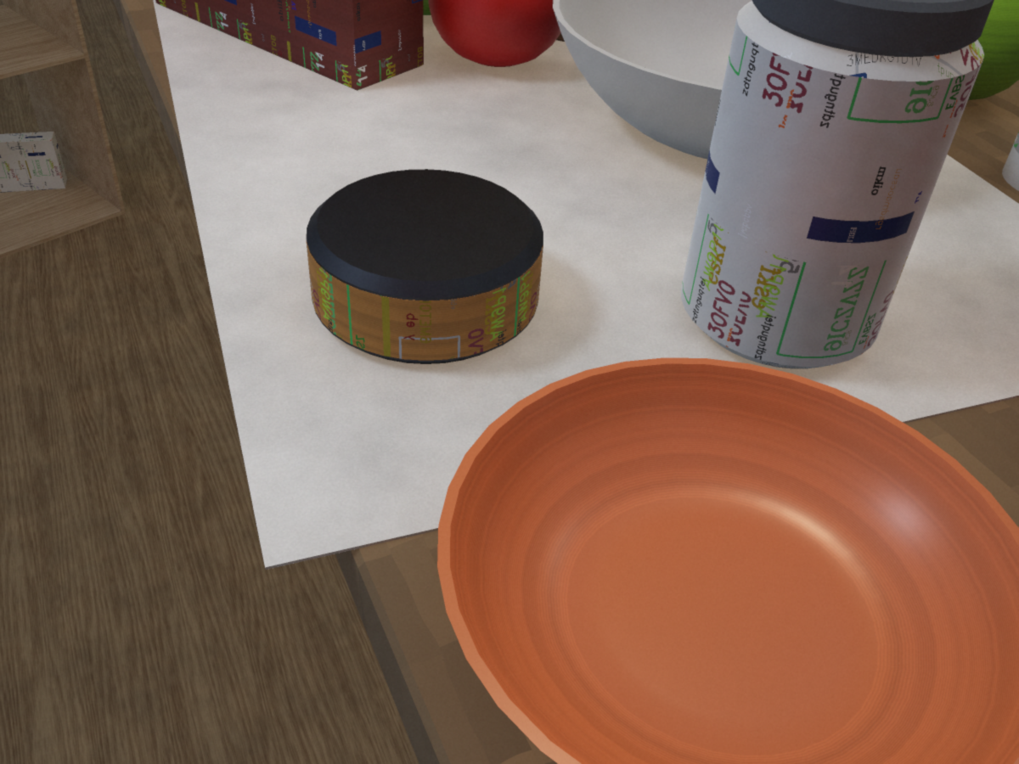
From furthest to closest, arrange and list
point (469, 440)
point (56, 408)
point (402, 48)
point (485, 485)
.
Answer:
1. point (56, 408)
2. point (402, 48)
3. point (469, 440)
4. point (485, 485)

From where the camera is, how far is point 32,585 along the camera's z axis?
1.086m

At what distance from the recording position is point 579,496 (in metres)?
0.277

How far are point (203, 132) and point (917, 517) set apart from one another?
1.184ft

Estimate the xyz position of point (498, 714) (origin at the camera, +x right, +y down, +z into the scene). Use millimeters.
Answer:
(-3, 81, 233)

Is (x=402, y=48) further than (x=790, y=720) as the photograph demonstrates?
Yes

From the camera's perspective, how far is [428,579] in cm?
26.3

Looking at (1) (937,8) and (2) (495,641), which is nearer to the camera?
(2) (495,641)

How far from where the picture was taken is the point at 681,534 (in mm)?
274

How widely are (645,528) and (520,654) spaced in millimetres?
63

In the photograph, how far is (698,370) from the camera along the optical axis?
29.3 centimetres

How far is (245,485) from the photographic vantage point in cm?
122.2

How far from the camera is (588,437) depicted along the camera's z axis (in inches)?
11.19

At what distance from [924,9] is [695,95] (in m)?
0.146

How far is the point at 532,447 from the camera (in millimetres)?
273

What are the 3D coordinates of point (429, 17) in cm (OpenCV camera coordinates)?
(-5.0, -22.8, 59.4)

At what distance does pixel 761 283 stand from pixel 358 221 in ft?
0.462
